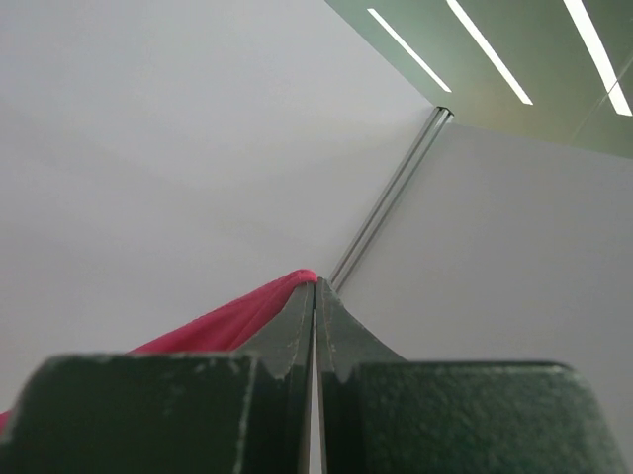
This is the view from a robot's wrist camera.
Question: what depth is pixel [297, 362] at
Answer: 0.07 metres

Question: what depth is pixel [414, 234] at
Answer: 0.76 metres

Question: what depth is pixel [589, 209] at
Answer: 0.56 metres

